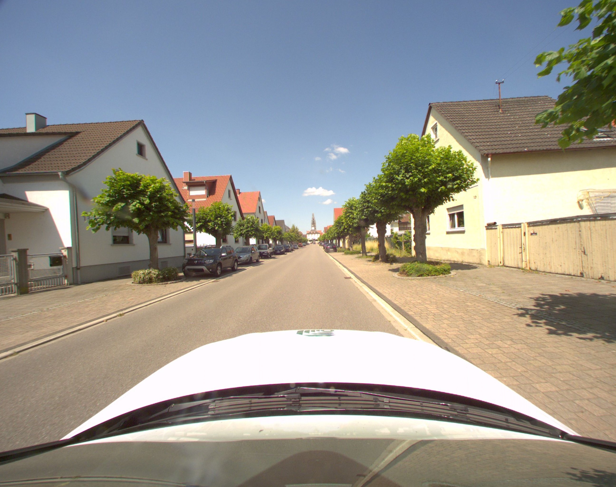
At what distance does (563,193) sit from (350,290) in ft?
35.3

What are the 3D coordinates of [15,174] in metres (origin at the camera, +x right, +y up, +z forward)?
(-13.09, 2.93, 10.17)

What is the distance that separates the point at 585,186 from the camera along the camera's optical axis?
10.1 m

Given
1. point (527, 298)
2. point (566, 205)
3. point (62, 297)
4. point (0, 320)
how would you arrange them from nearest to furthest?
1. point (527, 298)
2. point (0, 320)
3. point (62, 297)
4. point (566, 205)

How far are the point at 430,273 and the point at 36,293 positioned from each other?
1497 cm

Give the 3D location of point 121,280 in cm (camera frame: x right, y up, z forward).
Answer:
(-952, -190, 1150)

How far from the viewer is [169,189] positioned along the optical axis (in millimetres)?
10864

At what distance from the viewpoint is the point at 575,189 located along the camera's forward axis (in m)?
10.1

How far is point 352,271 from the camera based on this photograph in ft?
38.9

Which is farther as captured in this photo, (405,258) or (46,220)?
(405,258)

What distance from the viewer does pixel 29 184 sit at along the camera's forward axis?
1017 centimetres

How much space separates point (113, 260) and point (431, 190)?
1558 centimetres

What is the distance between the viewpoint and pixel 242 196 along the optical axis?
146 ft

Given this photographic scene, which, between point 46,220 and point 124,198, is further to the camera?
point 46,220

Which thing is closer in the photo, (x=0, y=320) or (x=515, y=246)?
(x=0, y=320)

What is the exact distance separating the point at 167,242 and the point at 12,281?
343 inches

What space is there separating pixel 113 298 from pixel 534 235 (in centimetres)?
1456

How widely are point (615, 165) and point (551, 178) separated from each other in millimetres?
2776

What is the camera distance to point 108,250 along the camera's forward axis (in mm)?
11890

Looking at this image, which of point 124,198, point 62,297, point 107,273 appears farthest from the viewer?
point 107,273

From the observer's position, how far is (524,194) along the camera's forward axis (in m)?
10.1

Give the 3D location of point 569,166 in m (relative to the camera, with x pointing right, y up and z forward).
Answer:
(11.17, 3.26, 10.02)

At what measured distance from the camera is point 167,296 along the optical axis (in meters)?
7.81
